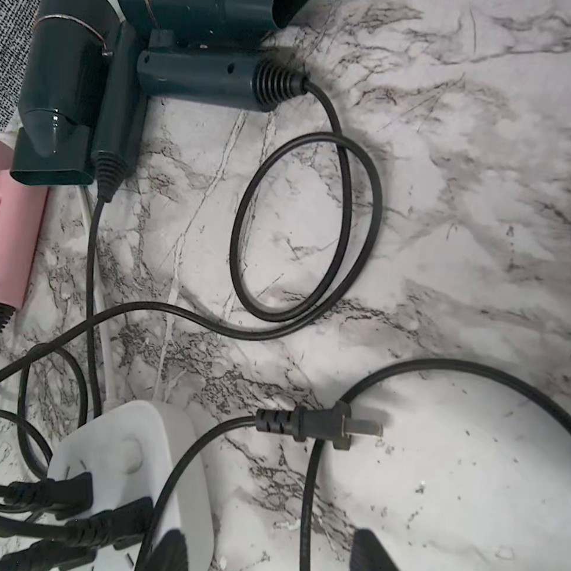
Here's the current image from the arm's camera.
Which of the plug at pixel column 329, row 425 or the white socket block at pixel column 129, row 447 could be slid left, as the camera sees it, without getting any closer to the other? the white socket block
If the plug started tipping sideways toward the white socket block at pixel column 129, row 447, which side of the plug, right or left as the camera sees it, would need a brace? left
